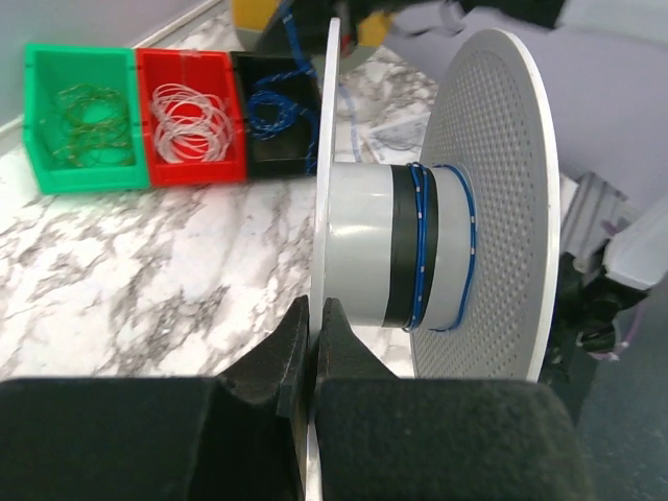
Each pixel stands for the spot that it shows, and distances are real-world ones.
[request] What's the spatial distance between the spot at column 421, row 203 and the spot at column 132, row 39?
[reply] Around 0.660m.
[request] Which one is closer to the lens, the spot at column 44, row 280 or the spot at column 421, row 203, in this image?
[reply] The spot at column 421, row 203.
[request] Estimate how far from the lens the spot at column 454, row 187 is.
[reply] Around 0.168m.
